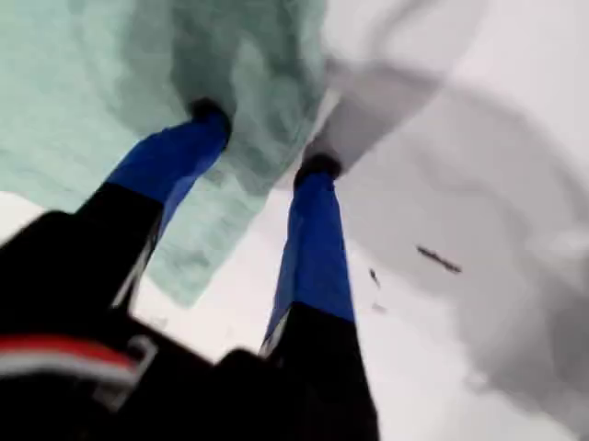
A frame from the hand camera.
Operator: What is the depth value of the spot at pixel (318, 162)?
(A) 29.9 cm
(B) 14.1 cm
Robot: (B) 14.1 cm
